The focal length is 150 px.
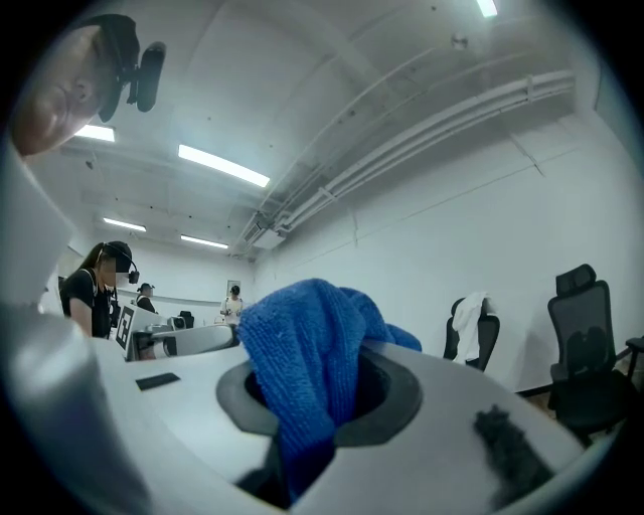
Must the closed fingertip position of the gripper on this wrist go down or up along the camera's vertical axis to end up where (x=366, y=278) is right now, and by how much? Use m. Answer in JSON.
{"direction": "down", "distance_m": 0.220}

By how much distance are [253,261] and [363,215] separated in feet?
14.040

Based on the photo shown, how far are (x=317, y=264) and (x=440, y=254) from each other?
6.239 feet

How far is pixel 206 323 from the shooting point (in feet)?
11.676

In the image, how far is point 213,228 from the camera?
3491 millimetres

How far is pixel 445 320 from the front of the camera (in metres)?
1.203

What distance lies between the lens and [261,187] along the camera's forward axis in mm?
2620

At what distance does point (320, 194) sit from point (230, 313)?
2.742 meters

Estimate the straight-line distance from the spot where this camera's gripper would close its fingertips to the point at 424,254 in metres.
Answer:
1.759

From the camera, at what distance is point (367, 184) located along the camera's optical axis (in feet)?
7.245

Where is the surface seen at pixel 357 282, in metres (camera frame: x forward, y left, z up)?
(2.041, -0.447, -0.340)

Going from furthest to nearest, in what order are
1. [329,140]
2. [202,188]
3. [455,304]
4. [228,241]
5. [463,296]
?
[228,241], [202,188], [329,140], [463,296], [455,304]

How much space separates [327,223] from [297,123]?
1695 mm

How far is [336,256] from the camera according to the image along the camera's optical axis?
2.405 meters

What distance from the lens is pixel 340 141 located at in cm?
206.4

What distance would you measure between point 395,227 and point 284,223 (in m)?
1.932

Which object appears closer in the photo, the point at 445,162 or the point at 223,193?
the point at 445,162

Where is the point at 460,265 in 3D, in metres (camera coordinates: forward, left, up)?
(1.201, -1.333, -0.074)

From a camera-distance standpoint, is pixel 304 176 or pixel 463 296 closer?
pixel 463 296

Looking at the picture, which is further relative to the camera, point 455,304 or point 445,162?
point 445,162

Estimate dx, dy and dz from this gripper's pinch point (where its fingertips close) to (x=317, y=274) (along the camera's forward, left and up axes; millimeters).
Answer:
(2545, 131, -241)

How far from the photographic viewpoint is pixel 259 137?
1823 mm

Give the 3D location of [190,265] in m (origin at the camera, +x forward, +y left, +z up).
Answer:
(3.522, 3.890, -0.217)

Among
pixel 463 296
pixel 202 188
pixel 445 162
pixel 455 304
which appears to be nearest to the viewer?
pixel 455 304

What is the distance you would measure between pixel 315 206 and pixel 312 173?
1.908ft

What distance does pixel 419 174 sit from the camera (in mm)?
1636

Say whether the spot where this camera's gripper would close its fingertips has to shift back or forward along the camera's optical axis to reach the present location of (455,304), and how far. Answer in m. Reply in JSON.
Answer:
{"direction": "forward", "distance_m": 0.858}
